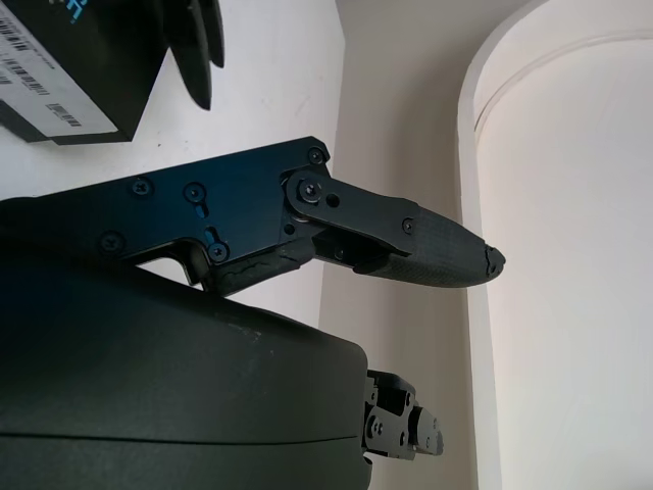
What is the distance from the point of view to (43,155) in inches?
8.35

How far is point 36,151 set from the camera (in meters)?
0.21

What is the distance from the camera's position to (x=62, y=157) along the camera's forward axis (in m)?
0.22

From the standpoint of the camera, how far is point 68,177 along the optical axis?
0.23m

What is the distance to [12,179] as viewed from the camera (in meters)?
0.20

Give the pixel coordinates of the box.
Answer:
(81, 60)

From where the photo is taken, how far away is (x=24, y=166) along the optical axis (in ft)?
0.66
